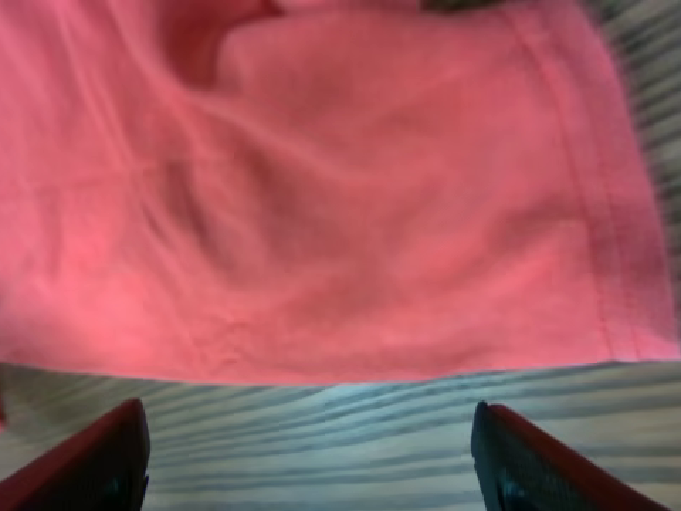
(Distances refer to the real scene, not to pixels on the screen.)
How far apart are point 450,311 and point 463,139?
0.057 meters

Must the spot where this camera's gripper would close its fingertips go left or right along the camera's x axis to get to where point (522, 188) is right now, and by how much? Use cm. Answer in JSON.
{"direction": "right", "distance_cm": 5.3}

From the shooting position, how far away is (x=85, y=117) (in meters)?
0.181

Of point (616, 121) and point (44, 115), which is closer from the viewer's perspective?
point (616, 121)

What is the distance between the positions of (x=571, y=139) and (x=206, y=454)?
0.836 ft

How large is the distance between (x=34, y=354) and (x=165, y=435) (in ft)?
0.373

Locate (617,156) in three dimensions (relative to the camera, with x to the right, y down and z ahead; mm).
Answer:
(67, -24, 114)

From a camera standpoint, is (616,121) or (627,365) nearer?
(616,121)

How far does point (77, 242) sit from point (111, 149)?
65 mm

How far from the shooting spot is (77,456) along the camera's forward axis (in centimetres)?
6.6

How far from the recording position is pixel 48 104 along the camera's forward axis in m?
0.186

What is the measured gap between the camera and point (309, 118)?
14.2 cm

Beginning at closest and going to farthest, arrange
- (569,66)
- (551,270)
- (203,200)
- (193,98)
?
(569,66) → (551,270) → (193,98) → (203,200)

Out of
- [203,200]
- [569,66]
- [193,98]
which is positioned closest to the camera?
[569,66]

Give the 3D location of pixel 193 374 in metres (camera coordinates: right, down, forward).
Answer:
(-0.076, 0.061, 0.235)

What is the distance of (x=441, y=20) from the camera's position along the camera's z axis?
11.5 centimetres

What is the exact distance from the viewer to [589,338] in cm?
13.9

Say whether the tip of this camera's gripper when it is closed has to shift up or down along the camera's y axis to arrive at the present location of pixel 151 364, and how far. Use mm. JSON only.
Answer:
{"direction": "down", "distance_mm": 25}

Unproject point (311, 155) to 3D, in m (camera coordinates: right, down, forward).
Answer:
(-0.009, -0.032, 0.148)

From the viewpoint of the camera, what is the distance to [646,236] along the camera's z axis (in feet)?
0.394

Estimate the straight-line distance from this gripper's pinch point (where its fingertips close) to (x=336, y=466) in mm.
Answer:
144

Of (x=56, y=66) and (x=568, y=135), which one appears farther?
(x=56, y=66)

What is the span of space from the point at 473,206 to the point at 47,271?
0.751ft

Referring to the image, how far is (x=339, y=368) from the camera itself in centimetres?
18.9

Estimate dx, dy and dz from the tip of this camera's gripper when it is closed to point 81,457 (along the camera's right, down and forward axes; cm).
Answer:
(-3.4, -0.4, -2.8)

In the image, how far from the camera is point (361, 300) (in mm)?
168

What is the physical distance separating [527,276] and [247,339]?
0.121 metres
